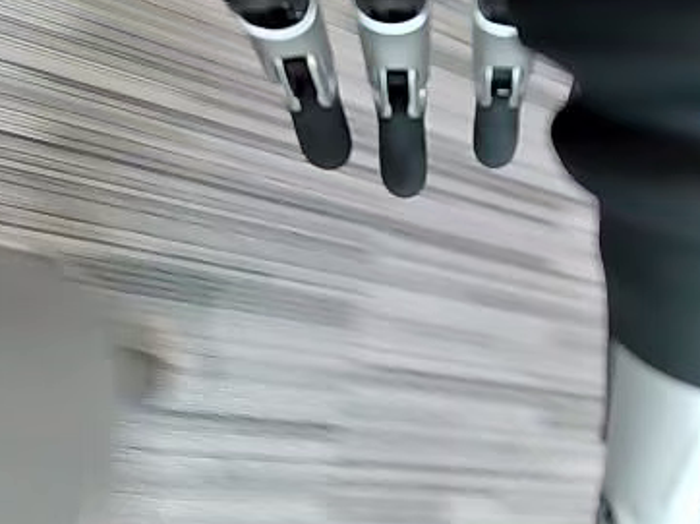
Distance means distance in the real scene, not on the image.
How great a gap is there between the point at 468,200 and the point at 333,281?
173 millimetres

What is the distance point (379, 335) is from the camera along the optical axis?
593 millimetres

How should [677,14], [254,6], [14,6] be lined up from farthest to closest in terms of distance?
[14,6]
[254,6]
[677,14]

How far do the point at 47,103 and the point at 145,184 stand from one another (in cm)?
9.1

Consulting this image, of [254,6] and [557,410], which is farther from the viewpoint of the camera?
[557,410]

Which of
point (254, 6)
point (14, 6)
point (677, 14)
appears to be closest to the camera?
point (677, 14)

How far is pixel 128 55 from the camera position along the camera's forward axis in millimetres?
550

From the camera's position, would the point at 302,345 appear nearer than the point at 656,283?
No

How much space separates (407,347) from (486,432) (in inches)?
5.27

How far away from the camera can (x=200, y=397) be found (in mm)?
549

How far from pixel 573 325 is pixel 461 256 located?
0.165 metres

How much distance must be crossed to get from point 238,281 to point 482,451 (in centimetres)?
30.9

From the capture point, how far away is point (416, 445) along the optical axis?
59.7 cm

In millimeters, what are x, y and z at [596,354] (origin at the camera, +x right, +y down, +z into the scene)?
(294, 111, 659)

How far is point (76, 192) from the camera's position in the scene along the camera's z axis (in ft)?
1.754

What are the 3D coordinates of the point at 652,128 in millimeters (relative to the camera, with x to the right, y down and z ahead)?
(31, -14, 56)

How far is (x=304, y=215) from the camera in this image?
22.84 inches

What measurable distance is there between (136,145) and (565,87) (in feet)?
1.499

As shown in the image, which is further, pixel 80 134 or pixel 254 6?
pixel 80 134

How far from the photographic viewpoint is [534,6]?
0.061 metres

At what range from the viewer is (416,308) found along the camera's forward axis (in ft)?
1.984

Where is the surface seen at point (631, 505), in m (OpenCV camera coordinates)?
(0.045, 0.039, 0.087)

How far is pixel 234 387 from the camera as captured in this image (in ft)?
1.825
